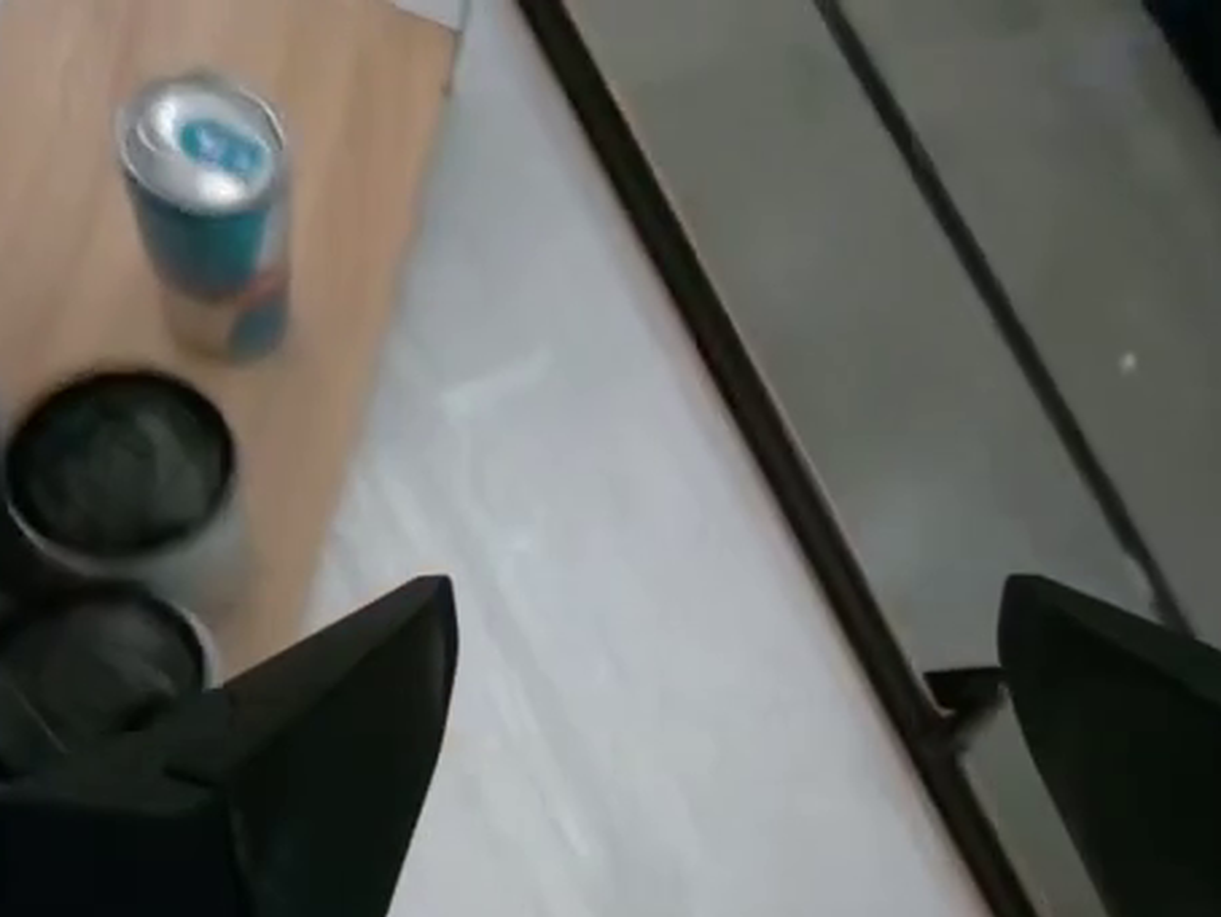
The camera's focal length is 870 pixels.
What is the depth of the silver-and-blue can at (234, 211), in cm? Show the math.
Actual span ≈ 5.3 cm
Endpoints: (139, 235), (288, 198)
Apparent span = √((288 - 139)² + (235 - 198)²) = 154 px
Distance = focal length × actual span / apparent span = 870 × 5.3 / 154 = 29.9 cm
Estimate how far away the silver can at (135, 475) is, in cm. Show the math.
Actual span ≈ 5.8 cm
Endpoints: (109, 579), (162, 376)
Apparent span = √((162 - 109)² + (579 - 376)²) = 210 px
Distance = focal length × actual span / apparent span = 870 × 5.8 / 210 = 24.0 cm
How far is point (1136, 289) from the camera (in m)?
2.025
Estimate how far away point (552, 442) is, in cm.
49.6
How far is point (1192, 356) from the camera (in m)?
2.030
